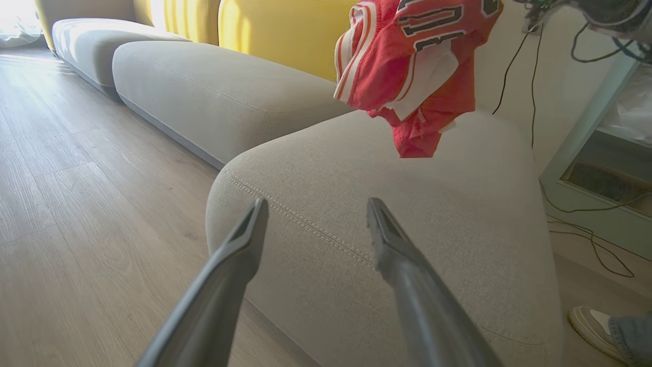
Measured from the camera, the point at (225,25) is one hundred forty-nine centimetres away.
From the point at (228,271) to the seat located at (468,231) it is thirty-six centimetres.
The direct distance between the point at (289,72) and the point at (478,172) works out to eighty-three centimetres.
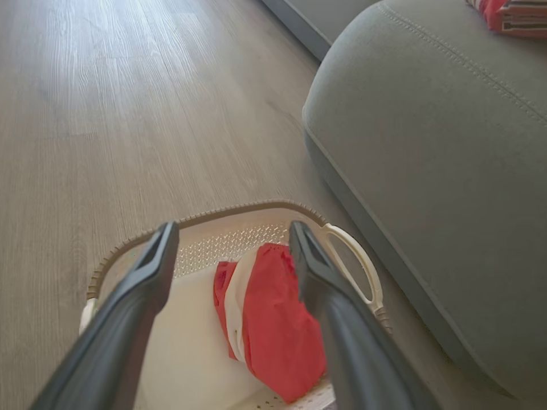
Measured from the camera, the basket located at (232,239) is thirty-eight centimetres away.
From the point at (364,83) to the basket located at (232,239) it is twenty-nine centimetres.
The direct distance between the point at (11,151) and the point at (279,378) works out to sixty-four centimetres.
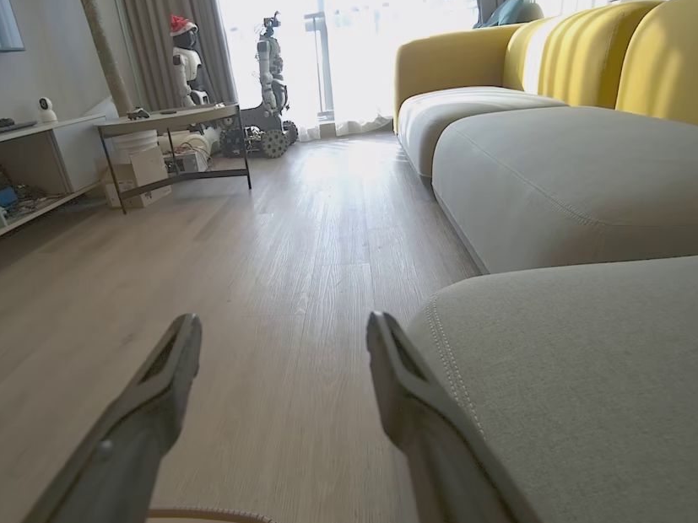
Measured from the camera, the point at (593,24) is one hundred seventy-four centimetres away.
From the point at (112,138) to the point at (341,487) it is two hundred twenty centimetres.
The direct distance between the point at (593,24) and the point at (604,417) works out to one hundred ninety-two centimetres.
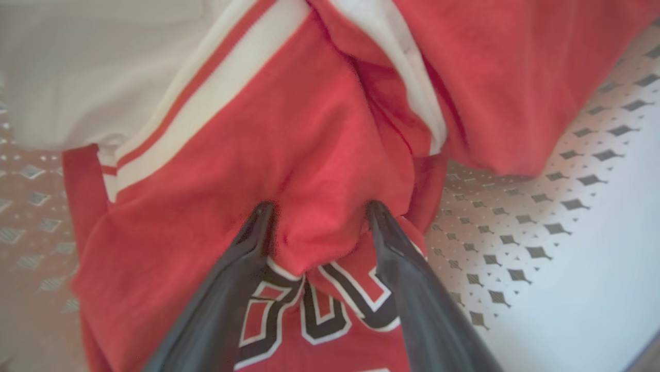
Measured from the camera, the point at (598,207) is nine centimetres away.
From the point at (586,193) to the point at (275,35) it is fourteen centimetres.
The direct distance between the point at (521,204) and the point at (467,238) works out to three centimetres.
